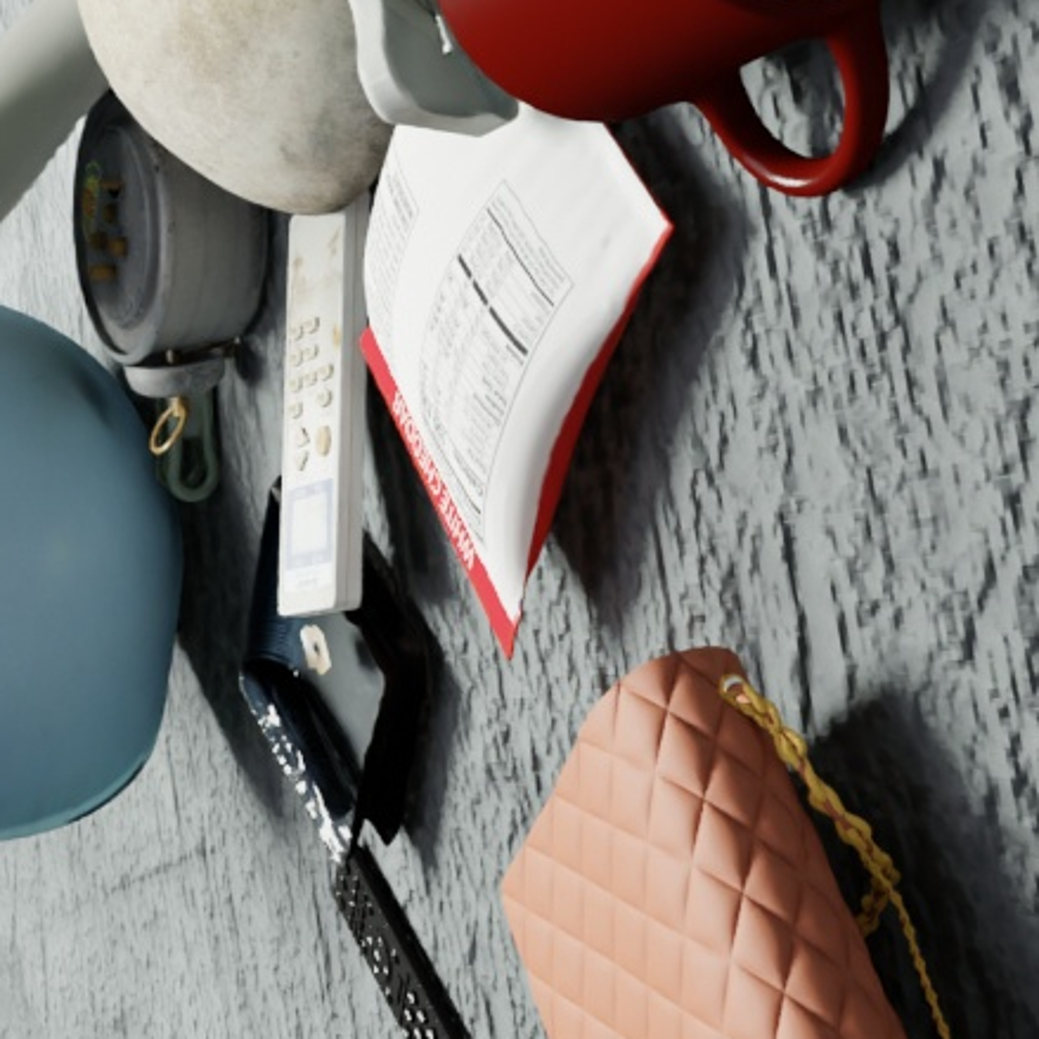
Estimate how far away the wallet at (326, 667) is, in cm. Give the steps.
Edges: (376, 549), (326, 843)
Actual size ≈ 10.2 cm
Size in the image = √((376 − 326)² + (843 − 549)²) = 298 px
Focal length ≈ 2170 px
Distance = focal length × actual size ÷ size in the image = 2170 × 10.2 ÷ 298 = 74.3 cm
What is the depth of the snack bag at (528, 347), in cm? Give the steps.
Edges: (536, 112), (504, 653)
Actual size ≈ 14.4 cm
Size in the image = √((536 − 504)² + (653 − 112)²) = 542 px
Distance = focal length × actual size ÷ size in the image = 2170 × 14.4 ÷ 542 = 57.7 cm
